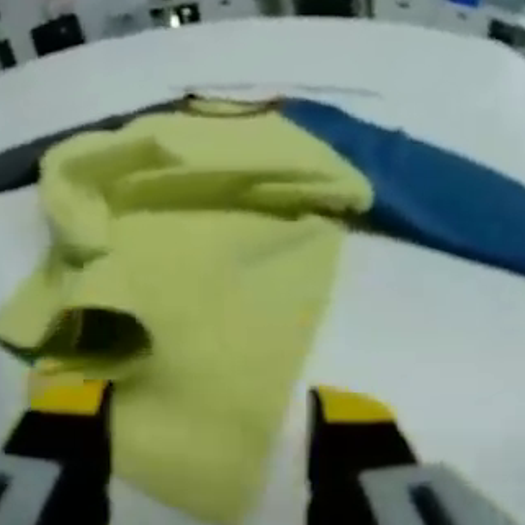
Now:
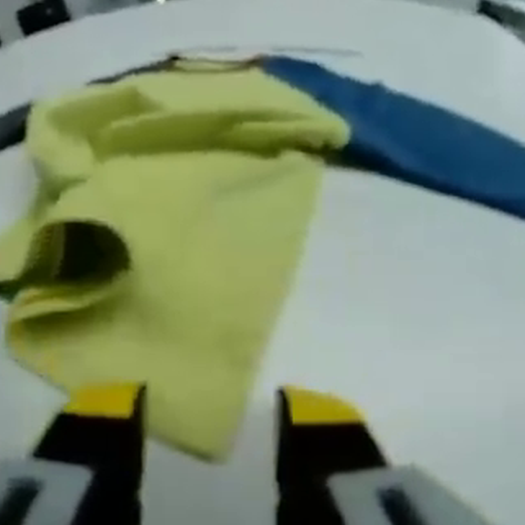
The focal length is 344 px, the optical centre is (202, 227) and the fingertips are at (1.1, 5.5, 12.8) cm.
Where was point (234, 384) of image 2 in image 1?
[254, 459]
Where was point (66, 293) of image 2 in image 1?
[86, 366]
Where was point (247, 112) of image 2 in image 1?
[268, 171]
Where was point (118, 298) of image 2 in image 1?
[138, 377]
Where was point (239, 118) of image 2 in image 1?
[259, 178]
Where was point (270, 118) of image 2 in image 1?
[291, 179]
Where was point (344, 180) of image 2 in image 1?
[365, 246]
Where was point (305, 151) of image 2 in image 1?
[325, 214]
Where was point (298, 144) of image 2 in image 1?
[318, 208]
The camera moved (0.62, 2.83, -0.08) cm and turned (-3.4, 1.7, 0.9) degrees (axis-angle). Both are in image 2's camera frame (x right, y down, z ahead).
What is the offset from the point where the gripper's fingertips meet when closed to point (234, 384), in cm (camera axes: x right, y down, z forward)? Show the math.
In image 1: (254, 459)
Lens distortion: too large to triangulate
Depth ≈ 12.9 cm
Right of the camera ≈ 1.3 cm
Down from the camera ≈ 6.4 cm
Offset = (right, down, depth) − fingertips = (1.3, 6.4, 12.9) − (1.1, 5.5, 12.8) = (0.2, 0.9, 0.1) cm
If I closed now, would that point be between the fingertips? yes
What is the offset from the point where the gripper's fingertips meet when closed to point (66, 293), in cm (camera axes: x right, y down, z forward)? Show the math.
In image 1: (86, 366)
Lens distortion: too large to triangulate
Depth ≈ 16.5 cm
Right of the camera ≈ -7.0 cm
Down from the camera ≈ 3.4 cm
Offset = (right, down, depth) − fingertips = (-7.0, 3.4, 16.5) − (1.1, 5.5, 12.8) = (-8.1, -2.1, 3.7) cm
If I closed now, would that point be between the fingertips? no
